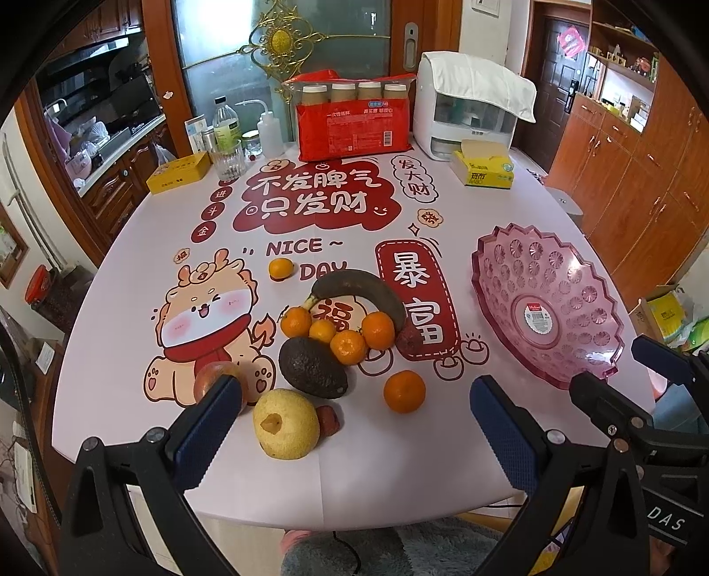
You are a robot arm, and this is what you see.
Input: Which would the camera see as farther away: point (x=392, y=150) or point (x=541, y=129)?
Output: That's point (x=541, y=129).
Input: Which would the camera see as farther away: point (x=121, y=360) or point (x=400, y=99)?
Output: That's point (x=400, y=99).
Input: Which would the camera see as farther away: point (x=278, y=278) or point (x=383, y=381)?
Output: That's point (x=278, y=278).
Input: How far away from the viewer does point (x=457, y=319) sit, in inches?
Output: Roughly 13.9 inches.
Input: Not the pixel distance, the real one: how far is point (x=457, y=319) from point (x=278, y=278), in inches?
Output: They're about 10.1 inches apart.
